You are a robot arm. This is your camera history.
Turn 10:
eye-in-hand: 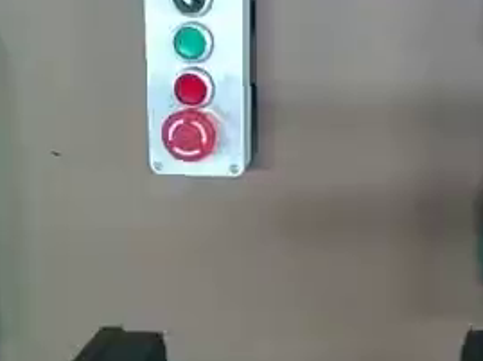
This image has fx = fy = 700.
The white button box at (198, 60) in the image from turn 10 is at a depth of 506 mm.
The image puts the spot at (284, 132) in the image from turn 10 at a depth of 584 mm.
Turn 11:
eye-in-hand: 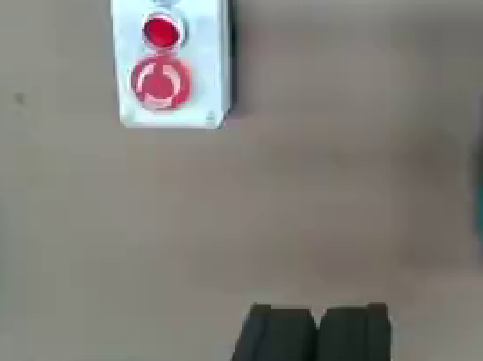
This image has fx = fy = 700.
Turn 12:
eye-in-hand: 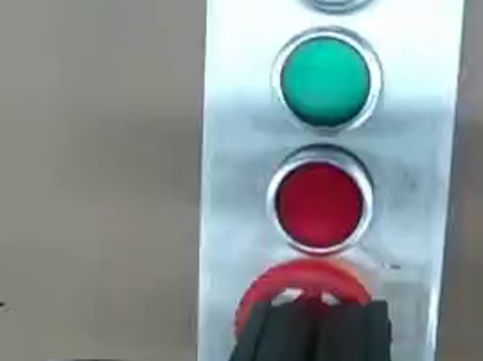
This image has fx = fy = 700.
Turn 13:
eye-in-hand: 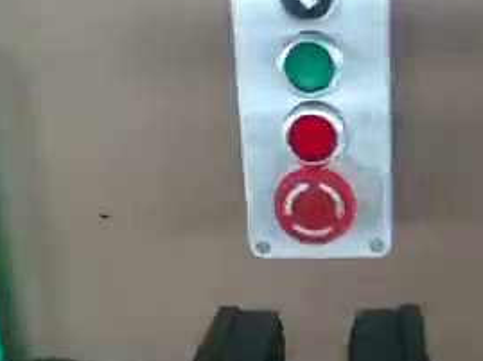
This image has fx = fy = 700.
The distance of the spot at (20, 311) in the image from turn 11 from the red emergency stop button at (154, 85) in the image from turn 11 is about 294 mm.
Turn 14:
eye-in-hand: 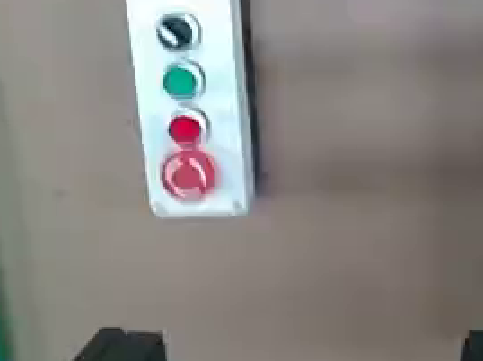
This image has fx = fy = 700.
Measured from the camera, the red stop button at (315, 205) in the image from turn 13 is 326 mm away.
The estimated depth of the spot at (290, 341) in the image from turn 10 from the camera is 641 mm.
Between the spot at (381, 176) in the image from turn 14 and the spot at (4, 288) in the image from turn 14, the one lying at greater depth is the spot at (4, 288) in the image from turn 14.
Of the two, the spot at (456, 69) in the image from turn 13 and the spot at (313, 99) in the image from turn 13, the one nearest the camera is the spot at (313, 99) in the image from turn 13.
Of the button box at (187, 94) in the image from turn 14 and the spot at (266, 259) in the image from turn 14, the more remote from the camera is the spot at (266, 259) in the image from turn 14.
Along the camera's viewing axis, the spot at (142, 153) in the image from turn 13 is 426 mm out.
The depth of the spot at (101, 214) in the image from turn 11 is 611 mm.
